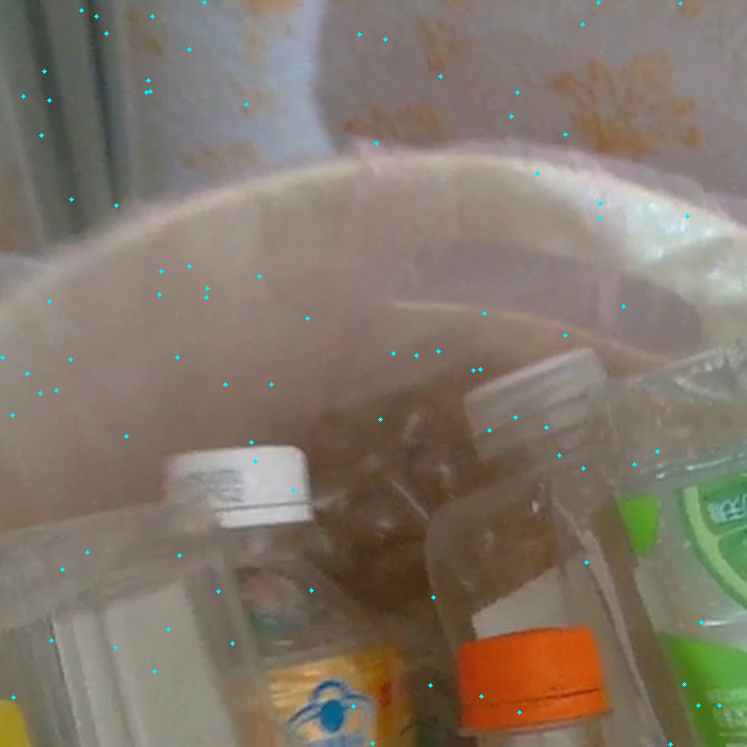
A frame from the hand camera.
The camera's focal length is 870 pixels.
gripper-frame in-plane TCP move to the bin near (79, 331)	7.2 cm to the left / 1.1 cm up.
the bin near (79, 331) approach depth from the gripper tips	8.5 cm.
